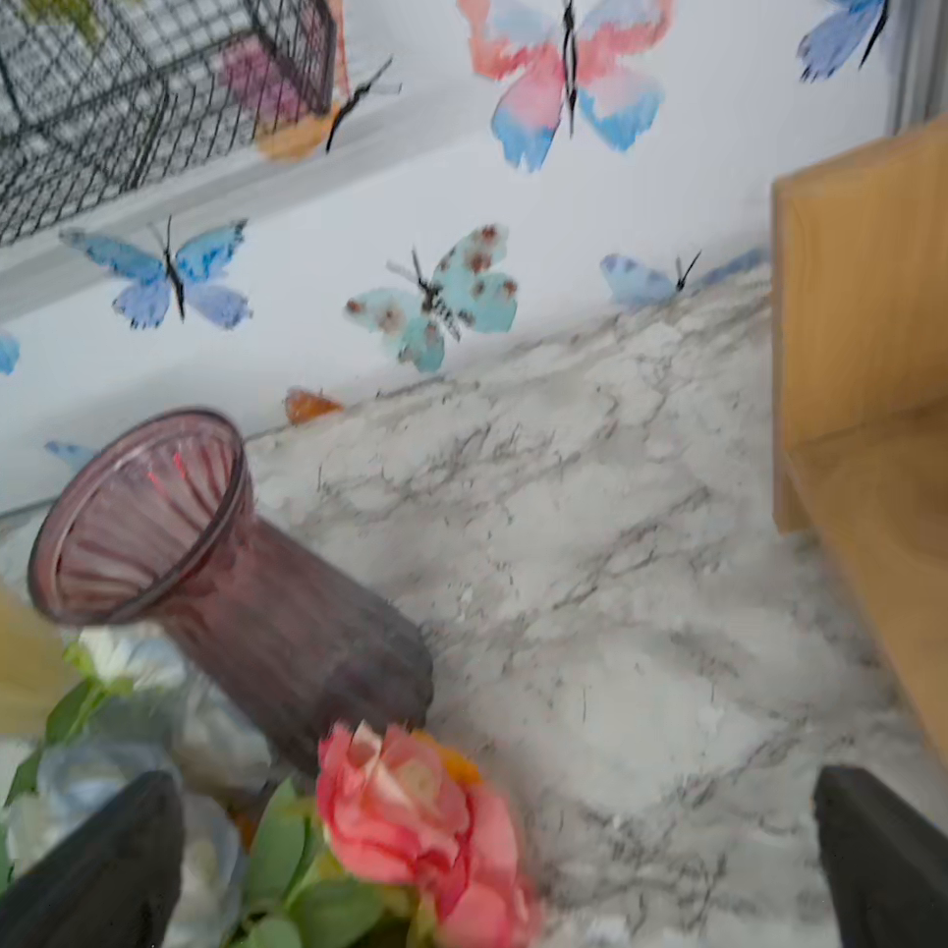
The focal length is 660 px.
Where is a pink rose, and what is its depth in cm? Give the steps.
Position in the image: (413, 803)
Endpoints: (317, 801), (470, 808)
Size in the image = √((470 - 317)² + (808 - 801)²) = 153 px
Physical size ≈ 7.0 cm
Distance = focal length × physical size / size in the image = 660 × 7.0 / 153 = 30.2 cm
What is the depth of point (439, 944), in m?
0.297
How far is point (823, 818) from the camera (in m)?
0.099
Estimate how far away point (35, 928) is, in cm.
6.9
